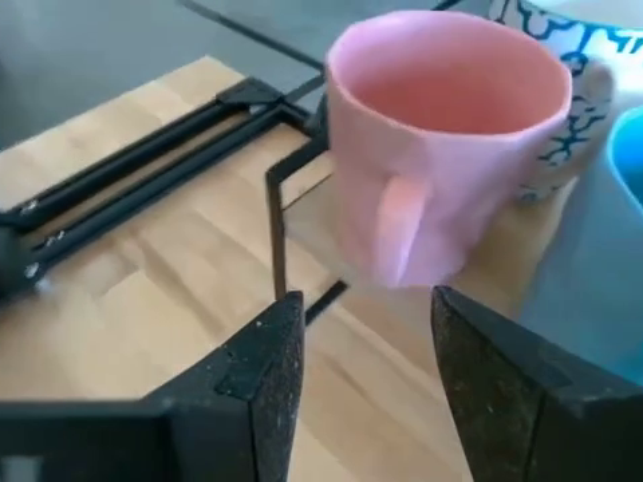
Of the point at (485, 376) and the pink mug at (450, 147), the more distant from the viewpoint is the pink mug at (450, 147).
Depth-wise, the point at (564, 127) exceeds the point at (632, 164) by 1.7 inches.
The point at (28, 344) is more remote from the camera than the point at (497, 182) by 7.5 inches.
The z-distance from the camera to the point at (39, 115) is 70.1 inches.
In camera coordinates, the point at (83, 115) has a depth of 20.6 inches.
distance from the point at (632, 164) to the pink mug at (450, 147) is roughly 3.0 inches
